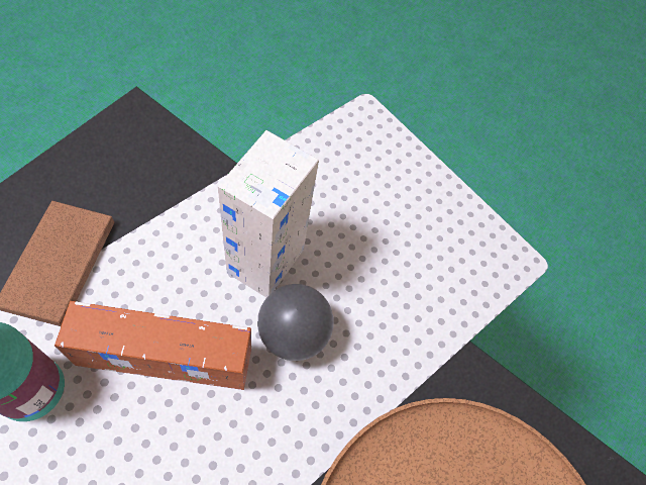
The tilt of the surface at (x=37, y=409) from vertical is 0 degrees.
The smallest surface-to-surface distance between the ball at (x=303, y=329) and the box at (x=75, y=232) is 0.17 m.
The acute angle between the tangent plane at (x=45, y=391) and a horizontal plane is 90 degrees.
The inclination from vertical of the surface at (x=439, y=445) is 90 degrees.
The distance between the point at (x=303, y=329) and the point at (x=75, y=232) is 0.24 m.
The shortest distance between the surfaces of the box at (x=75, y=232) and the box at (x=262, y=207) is 0.12 m.
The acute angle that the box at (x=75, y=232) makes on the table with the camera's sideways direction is 77 degrees.
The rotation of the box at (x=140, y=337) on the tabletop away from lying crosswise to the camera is 7 degrees.
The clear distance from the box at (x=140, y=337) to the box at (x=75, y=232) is 0.02 m.
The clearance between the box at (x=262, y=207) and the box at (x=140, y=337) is 0.05 m.
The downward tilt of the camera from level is 62 degrees.
